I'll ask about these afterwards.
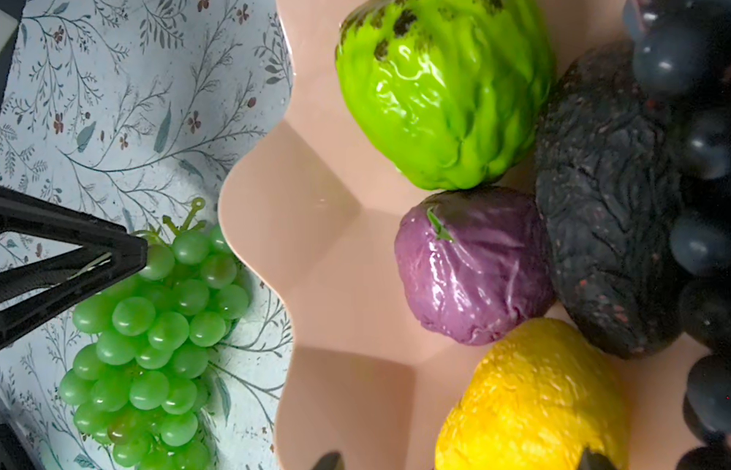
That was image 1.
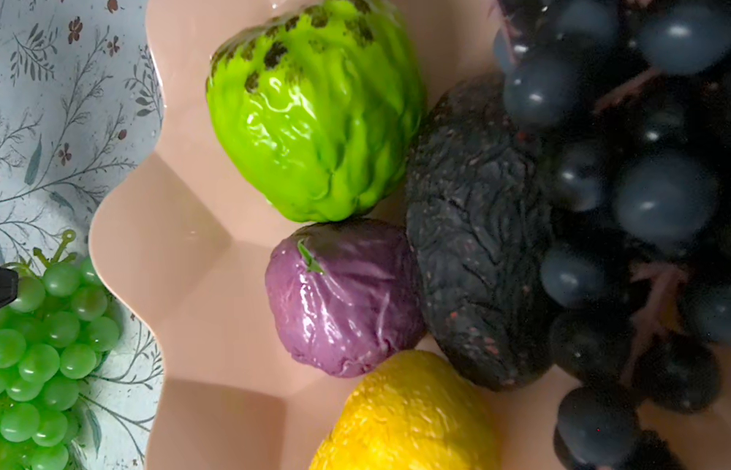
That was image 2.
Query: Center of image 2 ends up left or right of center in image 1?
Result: Right
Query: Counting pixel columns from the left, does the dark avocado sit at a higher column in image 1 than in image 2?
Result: Yes
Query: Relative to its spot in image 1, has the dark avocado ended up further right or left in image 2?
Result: Left
